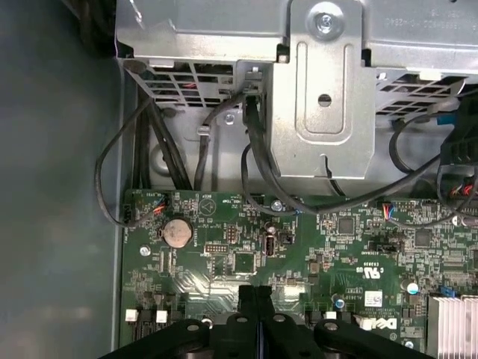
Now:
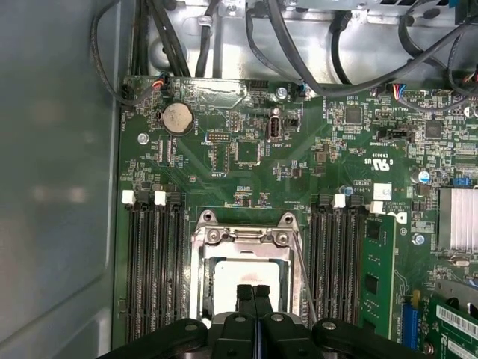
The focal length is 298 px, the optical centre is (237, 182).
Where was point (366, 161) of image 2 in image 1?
[357, 269]
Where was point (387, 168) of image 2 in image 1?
[377, 276]
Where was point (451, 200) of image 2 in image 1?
[439, 310]
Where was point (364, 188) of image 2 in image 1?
[356, 295]
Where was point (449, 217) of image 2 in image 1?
[437, 328]
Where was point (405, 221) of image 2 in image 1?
[395, 327]
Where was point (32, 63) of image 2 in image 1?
[43, 259]
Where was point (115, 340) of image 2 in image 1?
out of view
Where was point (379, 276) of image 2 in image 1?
out of view
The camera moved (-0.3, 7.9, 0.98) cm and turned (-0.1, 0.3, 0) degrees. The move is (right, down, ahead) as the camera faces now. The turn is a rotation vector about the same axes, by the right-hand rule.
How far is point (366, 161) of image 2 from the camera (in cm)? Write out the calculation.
In image 1: (357, 269)
Lens distortion: small
With the camera's turn undone = (357, 269) rotated by (0.1, -0.3, 0) degrees = (355, 268)
Shift in y = 268 − 161 = 107 px
Pixels from centre = 268 − 182 = 86 px
Depth = (focal length × move down − pixels from centre × move ahead) / shift = (298 × 7.9 − 86 × 0.98) / 107 = (2354.2 − 84.28) / 107 = 2269.92 / 107 = 21.2 cm
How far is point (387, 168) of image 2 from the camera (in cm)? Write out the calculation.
In image 1: (377, 276)
Lens distortion: small
With the camera's turn undone = (377, 276) rotated by (0.1, -0.3, 0) degrees = (375, 275)
Shift in y = 275 − 168 = 107 px
Pixels from centre = 275 − 182 = 93 px
Depth = (focal length × move down − pixels from centre × move ahead) / shift = (298 × 7.9 − 93 × 0.98) / 107 = (2354.2 − 91.14) / 107 = 2263.06 / 107 = 21.2 cm
